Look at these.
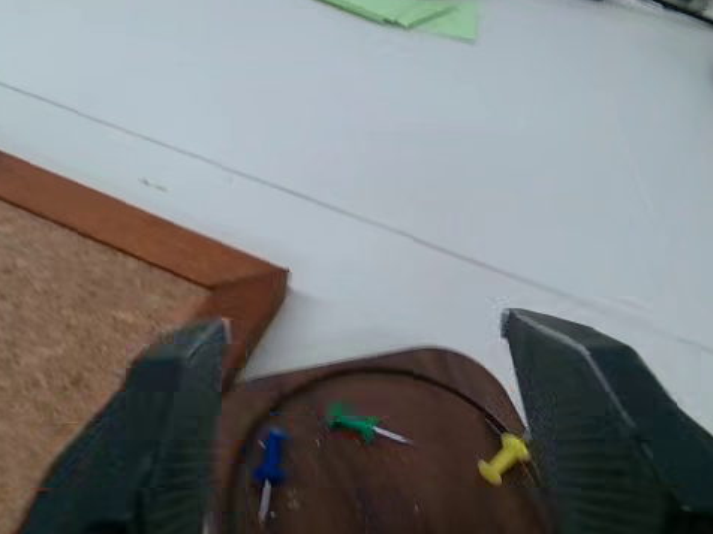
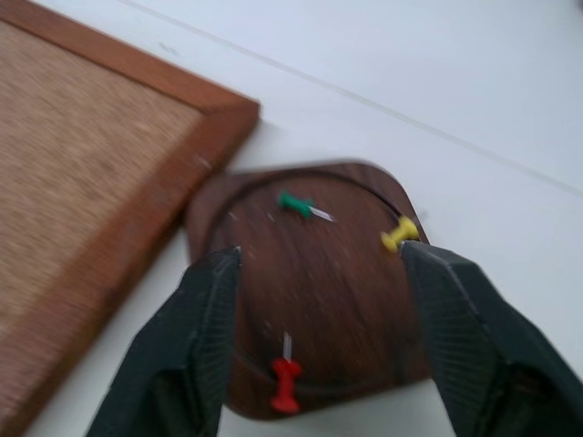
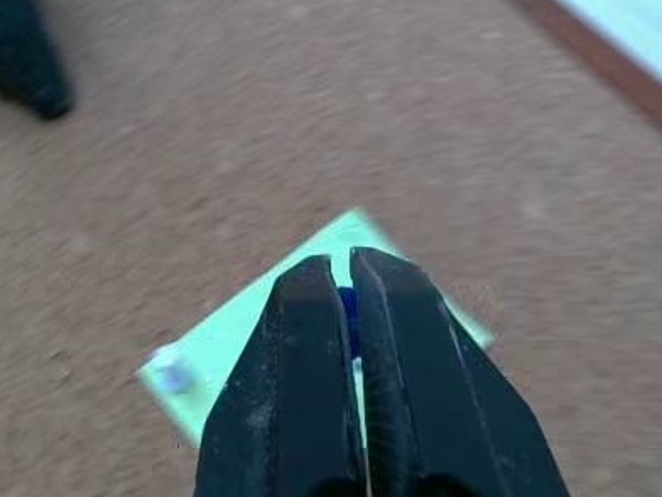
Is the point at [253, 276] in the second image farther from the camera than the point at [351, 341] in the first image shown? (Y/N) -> N.
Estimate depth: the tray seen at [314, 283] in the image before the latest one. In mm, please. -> 121 millimetres.
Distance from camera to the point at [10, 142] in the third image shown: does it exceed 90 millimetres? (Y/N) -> Y.
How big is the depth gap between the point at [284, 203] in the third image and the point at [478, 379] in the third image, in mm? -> 125 millimetres.
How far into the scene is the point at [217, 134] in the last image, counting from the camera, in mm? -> 213 millimetres.
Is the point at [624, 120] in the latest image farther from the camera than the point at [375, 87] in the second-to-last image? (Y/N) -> Y.
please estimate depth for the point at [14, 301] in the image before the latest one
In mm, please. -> 104 millimetres.
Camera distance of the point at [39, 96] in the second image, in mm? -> 150 millimetres.
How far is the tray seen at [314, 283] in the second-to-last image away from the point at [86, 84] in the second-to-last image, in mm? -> 130 millimetres.
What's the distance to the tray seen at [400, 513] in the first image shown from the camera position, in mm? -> 139 millimetres.
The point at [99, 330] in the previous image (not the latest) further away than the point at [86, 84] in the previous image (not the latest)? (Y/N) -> N.
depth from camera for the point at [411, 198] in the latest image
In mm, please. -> 205 millimetres.
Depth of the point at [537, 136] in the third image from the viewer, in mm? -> 225 millimetres.
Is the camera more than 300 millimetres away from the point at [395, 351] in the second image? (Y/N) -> N.
